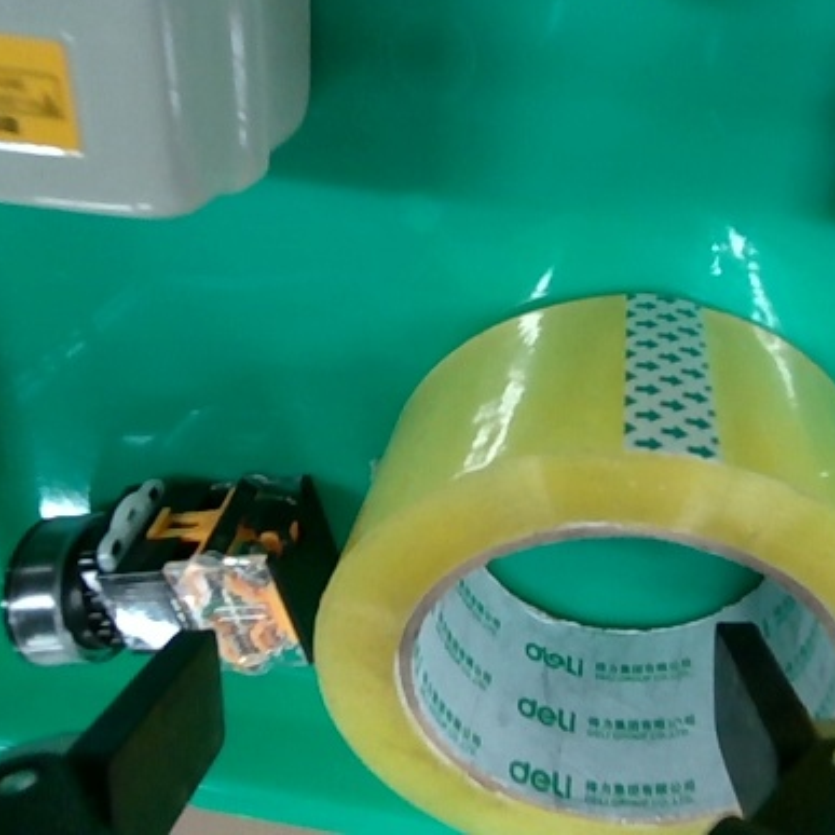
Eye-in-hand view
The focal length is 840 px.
left or right of the jaws: the tape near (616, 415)
Reply in plain English.
Answer:
From what I can see, right.
